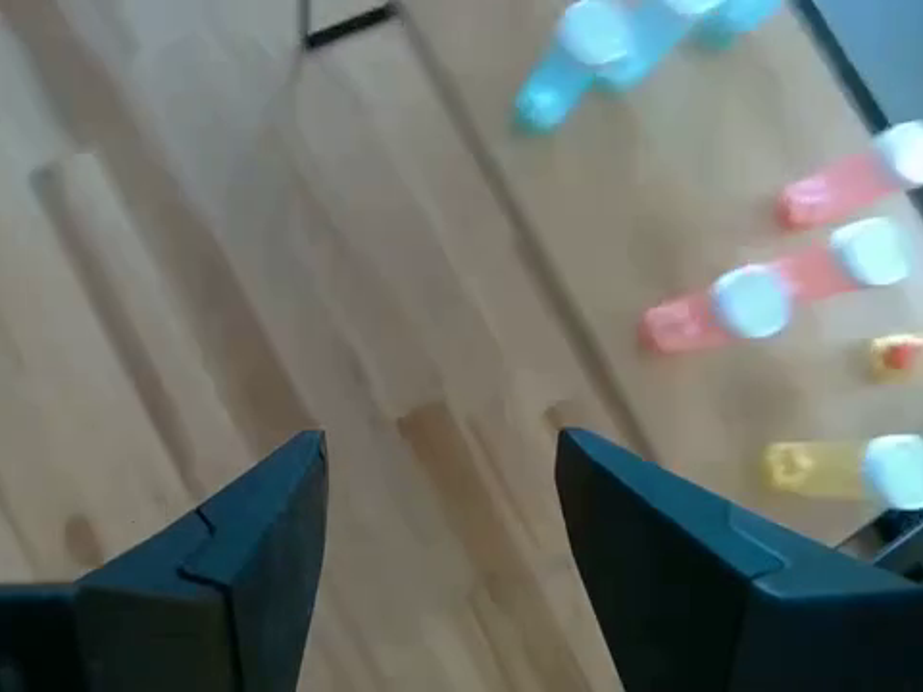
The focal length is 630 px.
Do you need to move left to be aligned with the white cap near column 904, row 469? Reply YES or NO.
NO
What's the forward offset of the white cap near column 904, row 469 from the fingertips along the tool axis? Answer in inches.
Roughly 4.0 inches ahead of the tips.
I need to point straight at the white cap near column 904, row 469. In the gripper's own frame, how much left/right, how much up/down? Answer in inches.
It's 7.0 inches right and 2.6 inches down.
